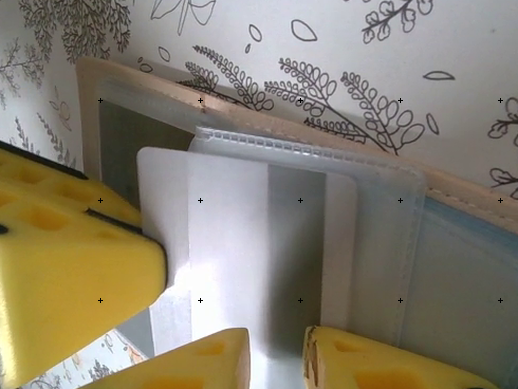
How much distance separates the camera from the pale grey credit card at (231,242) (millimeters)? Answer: Its depth is about 97 mm.
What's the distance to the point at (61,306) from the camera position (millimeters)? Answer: Roughly 90 mm from the viewpoint.
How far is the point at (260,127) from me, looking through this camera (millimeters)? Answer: Roughly 95 mm from the viewpoint.
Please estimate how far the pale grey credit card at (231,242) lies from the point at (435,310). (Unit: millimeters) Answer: roughly 46 mm
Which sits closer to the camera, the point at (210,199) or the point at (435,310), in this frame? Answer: The point at (435,310).
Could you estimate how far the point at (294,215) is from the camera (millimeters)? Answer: That's 85 mm.
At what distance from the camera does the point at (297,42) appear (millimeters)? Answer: Roughly 84 mm from the viewpoint.
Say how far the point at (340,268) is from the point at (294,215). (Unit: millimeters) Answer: Best guess: 14 mm.
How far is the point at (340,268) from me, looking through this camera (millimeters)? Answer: The camera is 83 mm from the point at (340,268).
